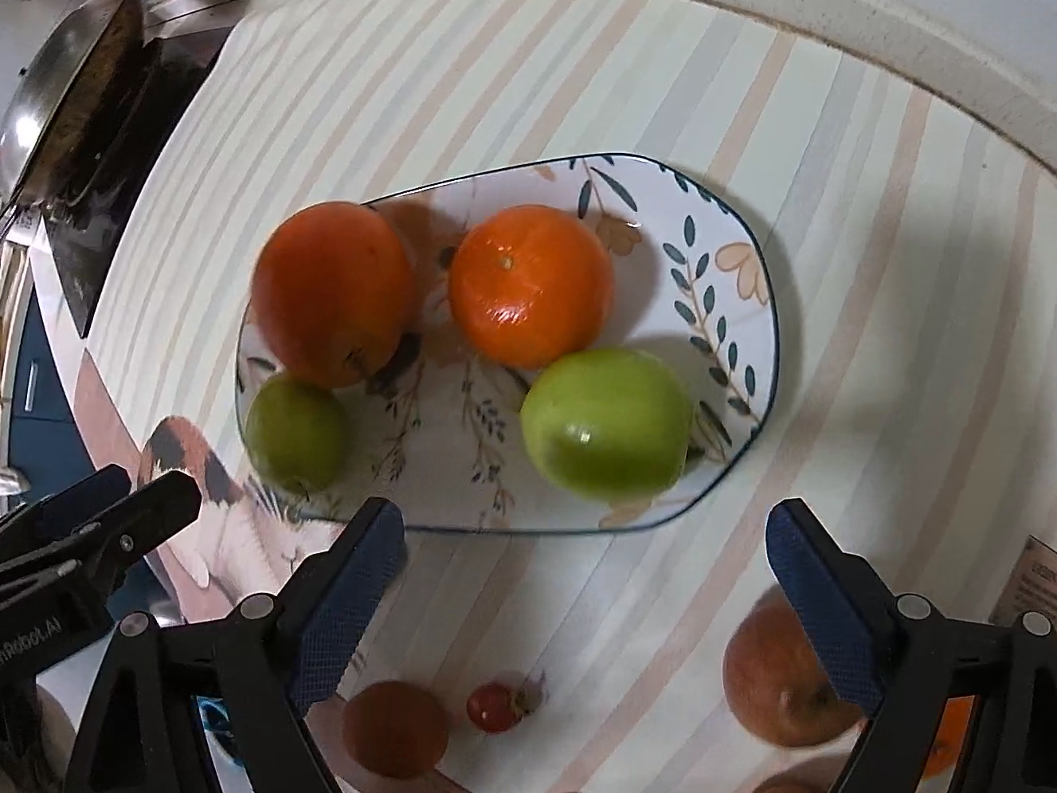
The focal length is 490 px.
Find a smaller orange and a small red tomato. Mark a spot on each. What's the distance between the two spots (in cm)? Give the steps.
Smaller orange: pixel (530, 278), depth ≈ 16.7 cm
Small red tomato: pixel (495, 706), depth ≈ 18.5 cm
Gap across the image ≈ 18.7 cm
Depth gap = 18.5 − 16.7 = 1.8 cm
Straight-line distance = √(gap across the image² + depth gap²) = √(18.7² + 1.8²) = 18.8 cm
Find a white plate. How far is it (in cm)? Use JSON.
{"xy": [437, 447], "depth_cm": 21.9}
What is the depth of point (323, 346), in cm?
17.3
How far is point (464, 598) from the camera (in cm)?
21.4
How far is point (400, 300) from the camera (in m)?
0.187
